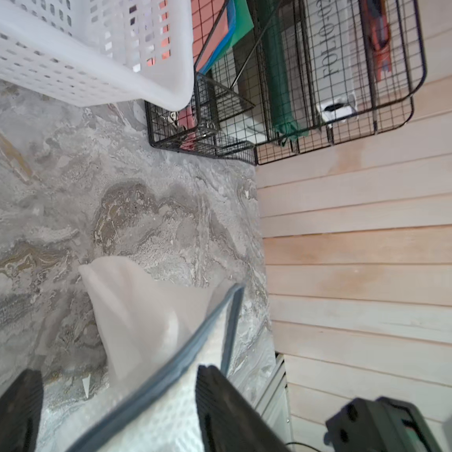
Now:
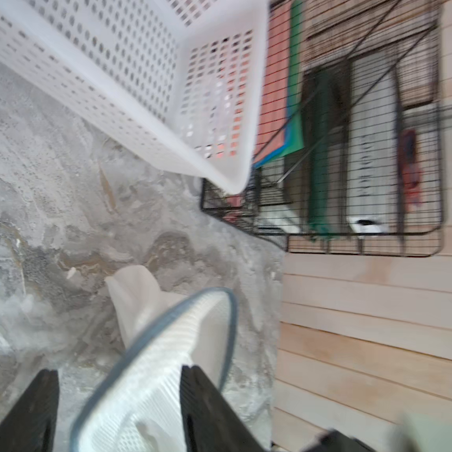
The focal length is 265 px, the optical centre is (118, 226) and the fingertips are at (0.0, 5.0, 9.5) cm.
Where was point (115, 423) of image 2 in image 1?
out of view
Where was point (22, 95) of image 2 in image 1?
out of view
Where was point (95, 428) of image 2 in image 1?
out of view
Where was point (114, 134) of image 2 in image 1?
out of view
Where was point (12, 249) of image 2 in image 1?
out of view
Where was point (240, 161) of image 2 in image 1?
[179, 62]
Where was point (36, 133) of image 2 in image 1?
out of view
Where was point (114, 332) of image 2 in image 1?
[79, 328]
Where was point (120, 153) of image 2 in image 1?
[17, 97]
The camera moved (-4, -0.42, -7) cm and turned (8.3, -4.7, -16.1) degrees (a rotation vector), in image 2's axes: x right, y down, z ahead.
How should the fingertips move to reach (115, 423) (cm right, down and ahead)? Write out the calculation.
In image 1: out of view, so can't triangulate
Depth: about 15.2 cm
Right of the camera: about -0.2 cm
Down from the camera: about 10.6 cm
From the fingertips = (right, down, depth) - fingertips = (-0.2, 10.6, 15.2) - (0.0, 5.0, 9.5) = (-0.2, 5.6, 5.7) cm
Would the fingertips close on that exact spot? no
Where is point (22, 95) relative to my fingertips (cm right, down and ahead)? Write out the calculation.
In image 1: out of view, so can't triangulate
Depth: about 23.1 cm
Right of the camera: about -8.4 cm
Down from the camera: about -10.7 cm
From the fingertips = (right, down, depth) - fingertips = (-8.4, -10.7, 23.1) - (0.0, 5.0, 9.5) = (-8.4, -15.7, 13.6) cm
Would the fingertips close on that exact spot? no
